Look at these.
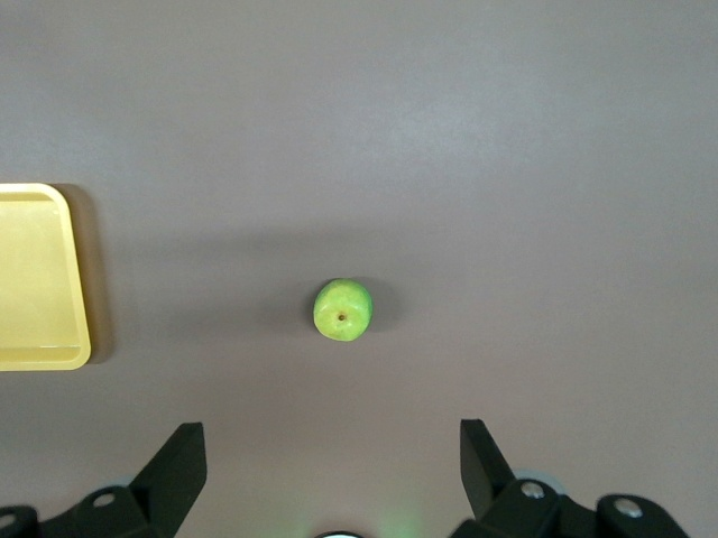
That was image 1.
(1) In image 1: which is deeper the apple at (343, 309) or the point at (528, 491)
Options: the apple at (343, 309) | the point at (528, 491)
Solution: the apple at (343, 309)
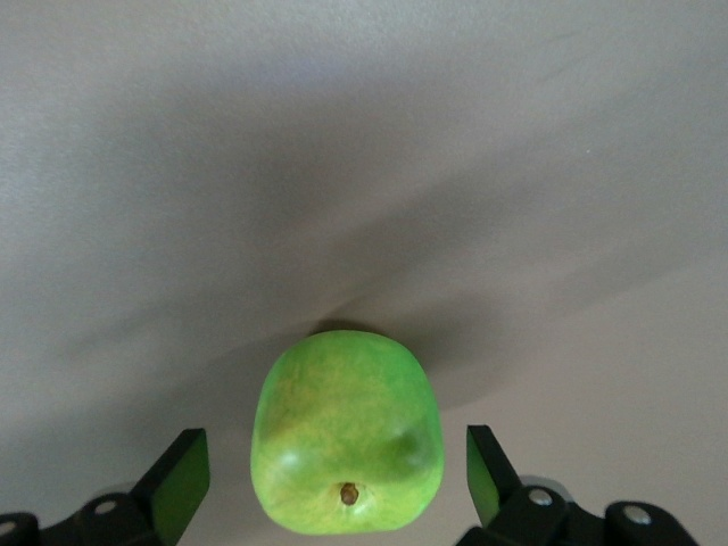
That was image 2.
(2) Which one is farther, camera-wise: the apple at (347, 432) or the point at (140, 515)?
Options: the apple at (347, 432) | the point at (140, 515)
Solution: the apple at (347, 432)
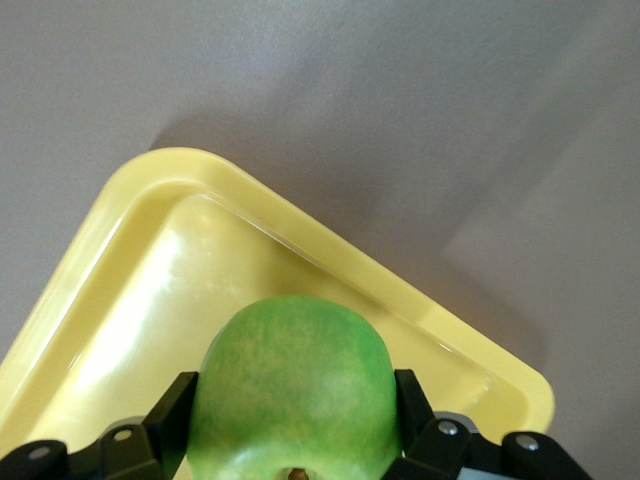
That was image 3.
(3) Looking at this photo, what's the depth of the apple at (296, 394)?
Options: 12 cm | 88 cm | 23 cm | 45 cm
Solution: 12 cm
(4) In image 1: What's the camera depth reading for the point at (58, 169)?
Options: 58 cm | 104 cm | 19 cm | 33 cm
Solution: 58 cm
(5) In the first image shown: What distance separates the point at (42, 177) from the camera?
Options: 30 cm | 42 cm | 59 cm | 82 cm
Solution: 59 cm
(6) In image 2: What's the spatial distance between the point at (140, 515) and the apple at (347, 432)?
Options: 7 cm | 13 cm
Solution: 7 cm
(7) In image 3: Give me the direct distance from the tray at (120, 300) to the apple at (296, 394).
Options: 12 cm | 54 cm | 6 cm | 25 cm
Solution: 12 cm
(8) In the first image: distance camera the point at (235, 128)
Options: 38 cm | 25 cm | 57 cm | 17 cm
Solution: 57 cm
